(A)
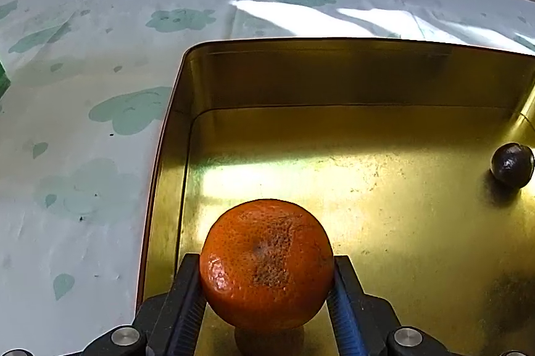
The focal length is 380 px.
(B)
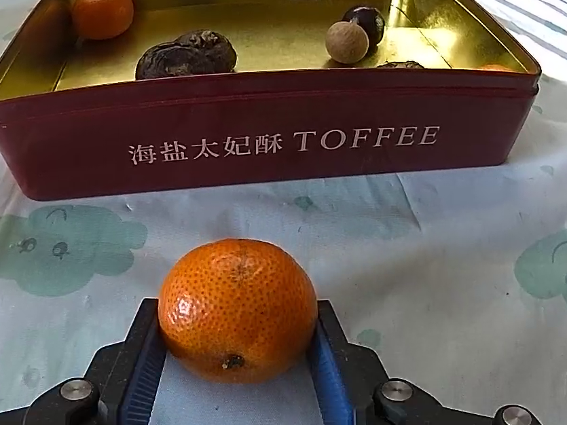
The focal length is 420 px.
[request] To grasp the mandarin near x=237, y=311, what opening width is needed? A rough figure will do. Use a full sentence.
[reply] Edge to edge, the mandarin near x=237, y=311 spans 4 cm.
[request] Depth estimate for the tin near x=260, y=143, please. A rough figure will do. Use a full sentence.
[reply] Relative to the camera, the tin near x=260, y=143 sits at a depth of 15 cm.
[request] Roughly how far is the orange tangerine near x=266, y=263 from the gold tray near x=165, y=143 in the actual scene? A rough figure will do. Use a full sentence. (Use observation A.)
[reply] A straight line from the orange tangerine near x=266, y=263 to the gold tray near x=165, y=143 would be 7 cm long.
